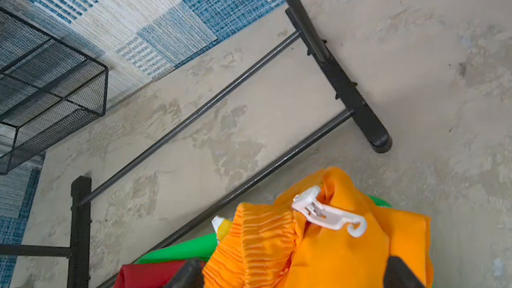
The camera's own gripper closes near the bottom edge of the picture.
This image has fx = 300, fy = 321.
The axial distance from the jaws to the white clothespin is 8.8 cm.
To bring the tool in line with the white clothespin, nudge it right.
